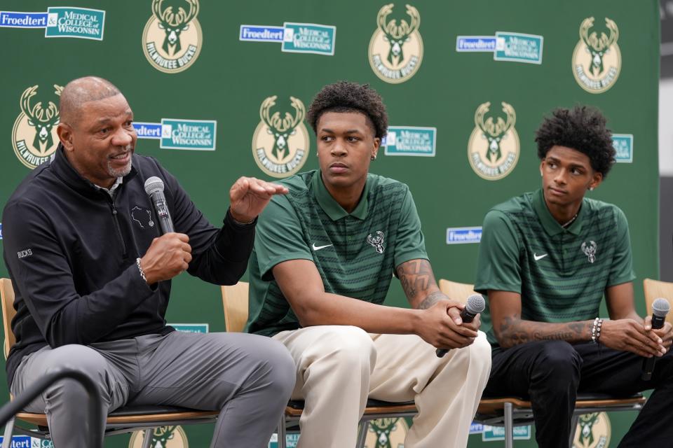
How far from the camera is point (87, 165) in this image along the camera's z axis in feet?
16.6

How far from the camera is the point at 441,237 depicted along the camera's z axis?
320 inches

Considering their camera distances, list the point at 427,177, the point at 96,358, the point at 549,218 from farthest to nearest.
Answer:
1. the point at 427,177
2. the point at 549,218
3. the point at 96,358

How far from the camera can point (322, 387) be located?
16.1 feet

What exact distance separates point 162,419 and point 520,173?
3.89 metres

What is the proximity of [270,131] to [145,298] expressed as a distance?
10.4 feet

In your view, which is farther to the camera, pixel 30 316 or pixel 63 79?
pixel 63 79

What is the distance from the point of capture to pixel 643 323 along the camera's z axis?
5.78m

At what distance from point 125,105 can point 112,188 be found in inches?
11.0

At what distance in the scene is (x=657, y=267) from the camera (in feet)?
28.3

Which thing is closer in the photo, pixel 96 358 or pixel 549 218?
pixel 96 358

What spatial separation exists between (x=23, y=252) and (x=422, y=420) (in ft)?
4.77

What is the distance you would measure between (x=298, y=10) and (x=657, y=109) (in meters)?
2.18

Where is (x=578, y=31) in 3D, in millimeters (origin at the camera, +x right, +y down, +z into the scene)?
(1275, -1020, 8570)

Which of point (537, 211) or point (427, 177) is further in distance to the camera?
point (427, 177)

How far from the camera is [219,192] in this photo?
7.60 metres

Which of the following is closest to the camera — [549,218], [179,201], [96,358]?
[96,358]

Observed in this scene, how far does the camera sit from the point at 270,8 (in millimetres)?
7742

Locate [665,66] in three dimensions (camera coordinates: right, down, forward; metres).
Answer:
(1.79, -0.86, 8.81)

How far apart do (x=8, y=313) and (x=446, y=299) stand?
4.91ft

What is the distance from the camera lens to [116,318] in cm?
459

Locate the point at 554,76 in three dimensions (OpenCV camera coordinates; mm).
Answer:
(1141, -771, 8477)

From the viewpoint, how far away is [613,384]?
6.09 meters
